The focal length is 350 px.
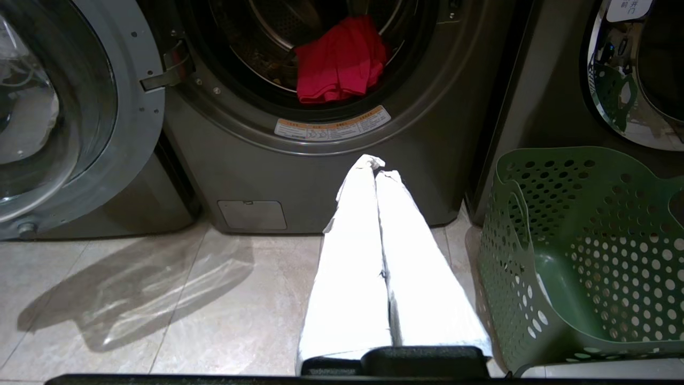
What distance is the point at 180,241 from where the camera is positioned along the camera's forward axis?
975 millimetres

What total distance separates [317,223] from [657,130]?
0.734m

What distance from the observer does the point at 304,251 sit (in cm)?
92.7

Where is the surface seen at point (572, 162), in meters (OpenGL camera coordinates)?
(0.475, 0.070, -0.711)

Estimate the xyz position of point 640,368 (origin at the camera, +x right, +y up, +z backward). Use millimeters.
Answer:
(402, -231, -464)

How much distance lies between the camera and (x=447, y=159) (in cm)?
77.2

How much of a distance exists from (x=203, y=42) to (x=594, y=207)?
0.851 metres

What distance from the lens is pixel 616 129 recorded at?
25.83 inches

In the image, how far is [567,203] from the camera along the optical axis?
773mm

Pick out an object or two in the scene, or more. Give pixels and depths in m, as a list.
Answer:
- bright red garment (340, 59): 0.742 m
- green laundry basket (587, 251): 0.766 m

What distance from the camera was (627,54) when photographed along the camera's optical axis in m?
0.556

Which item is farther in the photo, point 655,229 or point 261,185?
point 261,185

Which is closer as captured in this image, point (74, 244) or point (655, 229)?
point (655, 229)

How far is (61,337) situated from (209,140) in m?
0.586

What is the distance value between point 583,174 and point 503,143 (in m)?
0.177

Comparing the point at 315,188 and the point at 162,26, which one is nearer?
the point at 162,26

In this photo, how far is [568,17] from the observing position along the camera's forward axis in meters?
0.542

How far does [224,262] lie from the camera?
91.8cm
